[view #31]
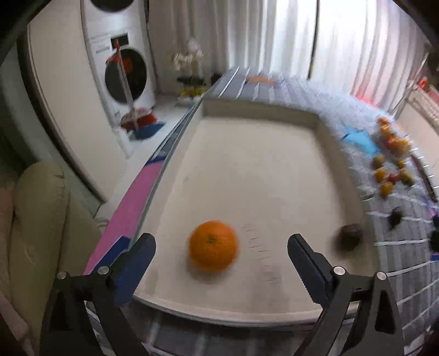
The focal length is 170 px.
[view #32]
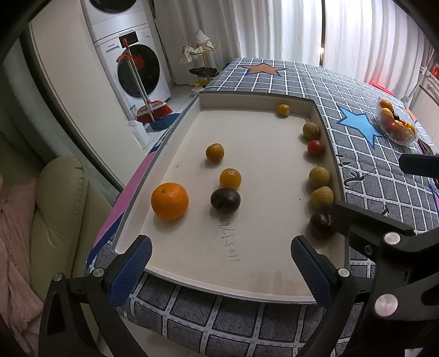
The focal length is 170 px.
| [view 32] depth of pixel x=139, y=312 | 5 inches |
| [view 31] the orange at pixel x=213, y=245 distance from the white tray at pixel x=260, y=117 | 9 inches |
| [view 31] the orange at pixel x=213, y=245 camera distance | 4 inches |
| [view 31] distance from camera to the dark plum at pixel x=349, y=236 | 5 inches |
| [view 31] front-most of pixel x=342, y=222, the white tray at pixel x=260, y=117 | Pixel x=342, y=222 |
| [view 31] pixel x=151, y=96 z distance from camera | 53 inches |
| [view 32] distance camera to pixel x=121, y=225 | 6 inches |
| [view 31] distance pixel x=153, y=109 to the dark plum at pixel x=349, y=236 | 69 inches |
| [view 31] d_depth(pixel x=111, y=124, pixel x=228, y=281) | 36 inches |
